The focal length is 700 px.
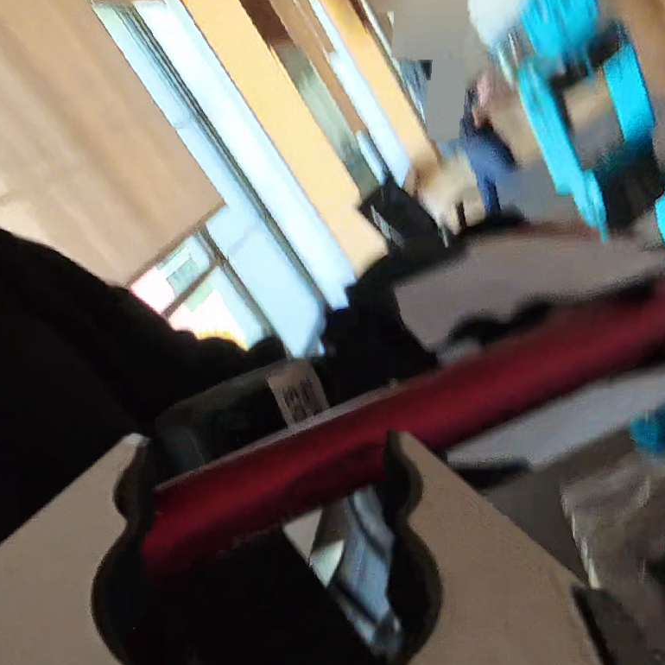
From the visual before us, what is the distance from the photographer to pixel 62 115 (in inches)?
126.72

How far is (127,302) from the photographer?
46.8cm

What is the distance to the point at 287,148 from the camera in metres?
5.325

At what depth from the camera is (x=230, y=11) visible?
5.097m

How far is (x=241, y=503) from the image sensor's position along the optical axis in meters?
0.152

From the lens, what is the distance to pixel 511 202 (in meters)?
3.506

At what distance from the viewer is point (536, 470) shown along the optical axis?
0.653 metres

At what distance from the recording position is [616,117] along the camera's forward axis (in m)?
0.474
